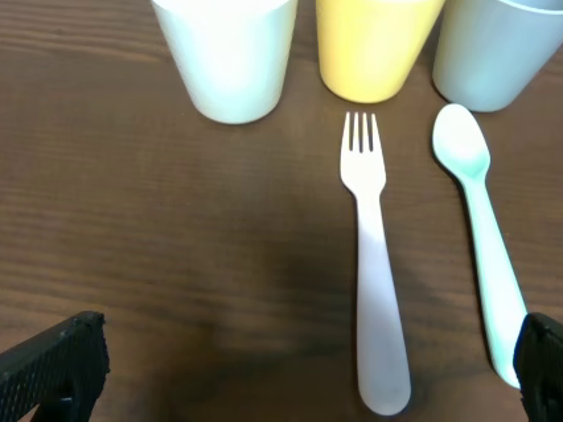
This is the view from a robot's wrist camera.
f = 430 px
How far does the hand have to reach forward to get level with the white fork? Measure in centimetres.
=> 7.1 centimetres.
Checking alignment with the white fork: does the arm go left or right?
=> That's right.
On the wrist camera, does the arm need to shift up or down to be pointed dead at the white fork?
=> Down from the camera's view.
